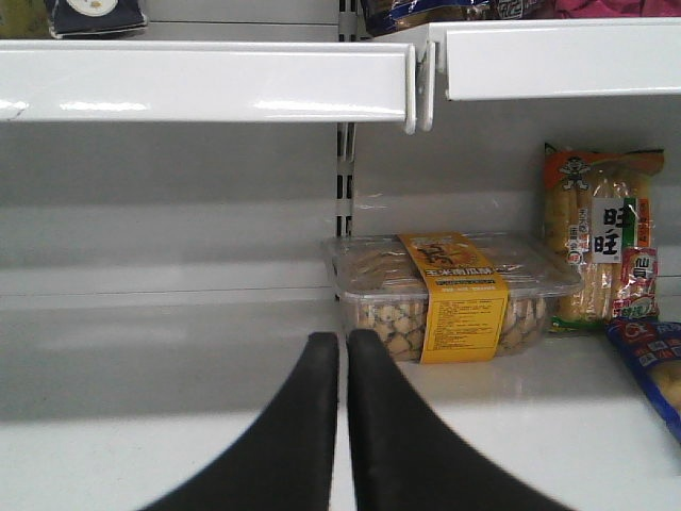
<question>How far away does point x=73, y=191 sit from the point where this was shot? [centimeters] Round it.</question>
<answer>58 centimeters</answer>
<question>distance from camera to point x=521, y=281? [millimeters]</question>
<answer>495 millimeters</answer>
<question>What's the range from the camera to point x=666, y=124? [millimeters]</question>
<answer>602 millimeters</answer>
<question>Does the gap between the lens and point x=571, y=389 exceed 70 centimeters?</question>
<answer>No</answer>
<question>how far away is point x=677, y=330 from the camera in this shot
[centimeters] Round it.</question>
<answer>52 centimeters</answer>
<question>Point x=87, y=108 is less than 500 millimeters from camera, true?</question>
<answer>Yes</answer>
